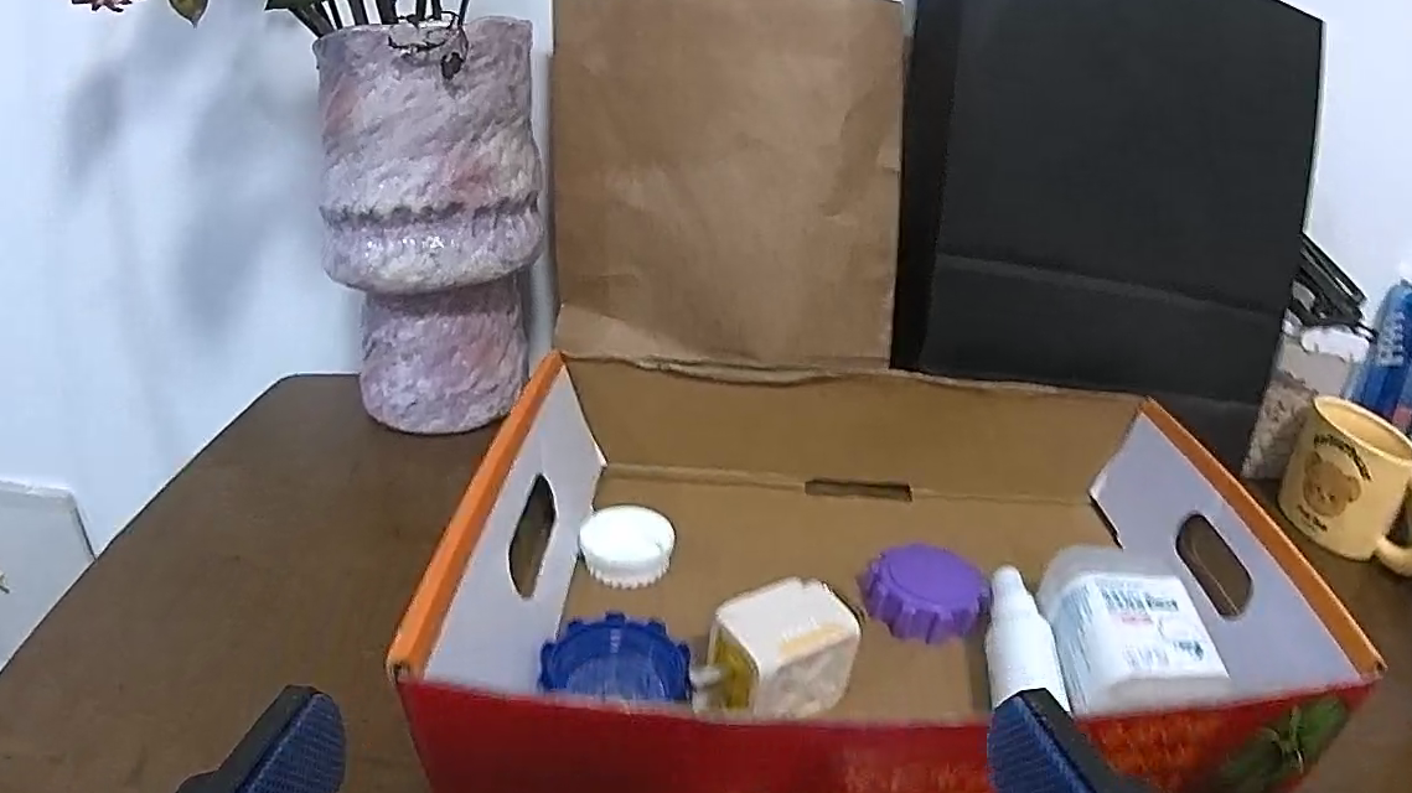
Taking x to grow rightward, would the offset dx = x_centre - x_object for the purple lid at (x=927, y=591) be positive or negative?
negative

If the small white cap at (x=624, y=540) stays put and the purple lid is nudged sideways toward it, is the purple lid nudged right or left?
left

